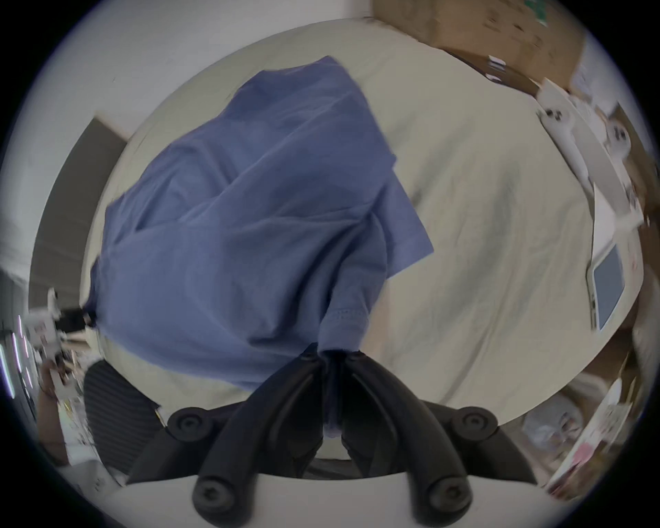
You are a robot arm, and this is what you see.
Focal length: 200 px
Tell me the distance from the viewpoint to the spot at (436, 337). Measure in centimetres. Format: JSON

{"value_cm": 10.4}

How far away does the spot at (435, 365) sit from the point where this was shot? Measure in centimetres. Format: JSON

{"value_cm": 10.0}

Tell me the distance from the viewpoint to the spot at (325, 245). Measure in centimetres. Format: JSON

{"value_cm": 12.2}

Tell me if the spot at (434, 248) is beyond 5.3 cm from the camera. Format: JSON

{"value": true}

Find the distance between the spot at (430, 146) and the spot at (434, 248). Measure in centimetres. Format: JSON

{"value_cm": 9.2}

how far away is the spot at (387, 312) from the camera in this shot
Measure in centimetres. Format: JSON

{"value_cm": 11.4}

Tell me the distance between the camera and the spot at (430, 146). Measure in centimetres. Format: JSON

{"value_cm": 13.2}

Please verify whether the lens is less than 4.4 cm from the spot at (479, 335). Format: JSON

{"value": false}

